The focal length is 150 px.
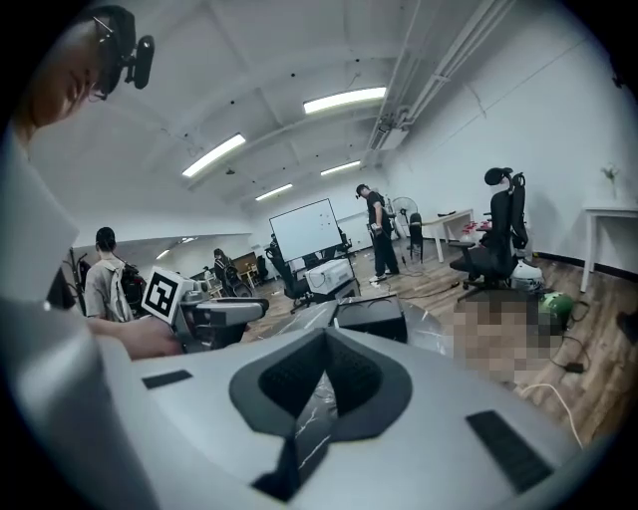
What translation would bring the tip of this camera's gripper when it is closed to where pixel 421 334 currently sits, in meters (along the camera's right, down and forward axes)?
(0.304, 0.194, 0.272)

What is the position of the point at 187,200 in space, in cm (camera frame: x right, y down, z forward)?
(-355.2, -138.0, 302.5)

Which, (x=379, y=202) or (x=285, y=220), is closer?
(x=379, y=202)

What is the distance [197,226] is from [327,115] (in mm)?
4099

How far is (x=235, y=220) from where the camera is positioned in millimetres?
4870

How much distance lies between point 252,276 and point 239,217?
2.330 meters

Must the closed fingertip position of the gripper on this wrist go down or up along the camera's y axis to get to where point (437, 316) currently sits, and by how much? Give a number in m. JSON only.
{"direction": "down", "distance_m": 0.581}

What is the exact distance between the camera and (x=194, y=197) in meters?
3.269

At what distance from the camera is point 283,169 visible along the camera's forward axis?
4255mm

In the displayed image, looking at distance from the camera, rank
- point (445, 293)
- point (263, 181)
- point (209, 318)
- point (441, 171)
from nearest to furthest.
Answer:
point (209, 318) → point (445, 293) → point (441, 171) → point (263, 181)

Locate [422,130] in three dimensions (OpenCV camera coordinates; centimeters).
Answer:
(226.2, -281.6, 250.4)

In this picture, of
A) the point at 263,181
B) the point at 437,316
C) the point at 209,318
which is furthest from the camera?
the point at 263,181

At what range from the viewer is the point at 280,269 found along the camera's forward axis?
7.034ft

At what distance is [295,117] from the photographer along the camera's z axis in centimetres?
247.5

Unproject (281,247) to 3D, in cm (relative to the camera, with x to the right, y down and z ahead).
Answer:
(-82.5, -11.4, 288.6)

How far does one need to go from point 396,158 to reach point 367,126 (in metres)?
1.574

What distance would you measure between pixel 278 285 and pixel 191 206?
3456mm

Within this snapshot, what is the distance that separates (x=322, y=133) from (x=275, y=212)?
3.049 metres

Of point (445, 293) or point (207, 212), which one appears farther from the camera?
point (207, 212)

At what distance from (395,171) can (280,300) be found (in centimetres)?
530.9

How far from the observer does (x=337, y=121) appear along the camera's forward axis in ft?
8.681

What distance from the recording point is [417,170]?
337.4 centimetres

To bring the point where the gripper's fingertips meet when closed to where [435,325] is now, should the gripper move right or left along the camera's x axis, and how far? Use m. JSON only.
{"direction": "right", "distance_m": 0.360}

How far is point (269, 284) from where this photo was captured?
5.419 meters

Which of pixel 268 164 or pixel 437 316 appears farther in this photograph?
pixel 268 164

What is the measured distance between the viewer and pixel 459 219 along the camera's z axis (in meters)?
2.578

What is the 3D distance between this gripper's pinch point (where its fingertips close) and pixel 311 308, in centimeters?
75.1
